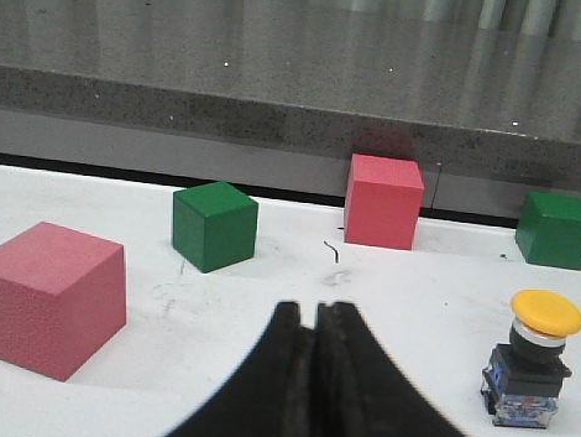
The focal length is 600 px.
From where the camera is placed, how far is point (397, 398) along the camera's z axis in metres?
0.083

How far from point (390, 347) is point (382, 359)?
0.318 m

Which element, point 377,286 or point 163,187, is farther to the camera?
point 163,187

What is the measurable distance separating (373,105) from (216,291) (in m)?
0.242

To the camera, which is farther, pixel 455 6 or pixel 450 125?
pixel 455 6

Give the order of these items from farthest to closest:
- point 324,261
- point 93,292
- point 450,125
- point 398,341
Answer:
point 450,125
point 324,261
point 398,341
point 93,292

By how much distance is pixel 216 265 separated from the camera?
46.3cm

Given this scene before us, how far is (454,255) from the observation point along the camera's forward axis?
0.521 metres

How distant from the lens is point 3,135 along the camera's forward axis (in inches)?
23.02

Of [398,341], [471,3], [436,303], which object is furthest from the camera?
[471,3]

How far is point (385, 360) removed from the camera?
9.6 centimetres

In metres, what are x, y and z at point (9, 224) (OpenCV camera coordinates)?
(-0.222, 0.005, 0.495)

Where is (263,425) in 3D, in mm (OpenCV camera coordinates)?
(-3, 25, 74)

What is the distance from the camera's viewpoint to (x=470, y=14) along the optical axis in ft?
3.563

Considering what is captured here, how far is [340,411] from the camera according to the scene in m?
0.088

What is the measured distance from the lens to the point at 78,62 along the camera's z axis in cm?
58.1

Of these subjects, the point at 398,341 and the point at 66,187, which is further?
the point at 66,187

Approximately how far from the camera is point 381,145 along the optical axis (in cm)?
55.2

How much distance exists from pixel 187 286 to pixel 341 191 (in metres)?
0.202

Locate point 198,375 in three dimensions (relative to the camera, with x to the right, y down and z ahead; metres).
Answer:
(-0.054, 0.092, 0.363)

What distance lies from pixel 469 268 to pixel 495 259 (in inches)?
1.32

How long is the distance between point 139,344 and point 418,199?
0.248 m

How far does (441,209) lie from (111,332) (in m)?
0.336
